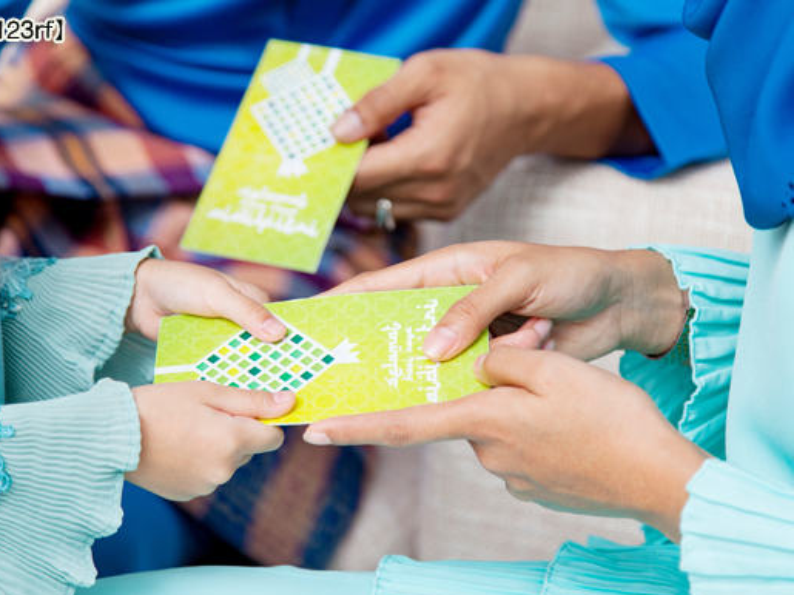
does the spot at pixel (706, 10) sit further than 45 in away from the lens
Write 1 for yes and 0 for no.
0
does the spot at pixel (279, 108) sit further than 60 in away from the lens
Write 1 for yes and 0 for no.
0
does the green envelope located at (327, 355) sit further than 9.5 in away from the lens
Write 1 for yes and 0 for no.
1
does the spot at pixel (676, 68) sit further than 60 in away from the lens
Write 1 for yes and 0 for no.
0
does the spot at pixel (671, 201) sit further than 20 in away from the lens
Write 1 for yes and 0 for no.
1
